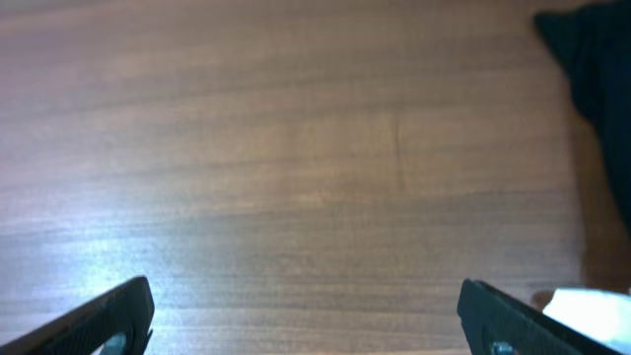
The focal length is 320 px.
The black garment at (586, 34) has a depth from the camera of 13 in.
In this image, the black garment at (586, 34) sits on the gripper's right.
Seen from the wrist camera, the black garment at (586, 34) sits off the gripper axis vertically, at 3 in up.
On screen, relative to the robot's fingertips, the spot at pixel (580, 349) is lower.
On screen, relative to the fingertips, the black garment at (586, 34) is higher.
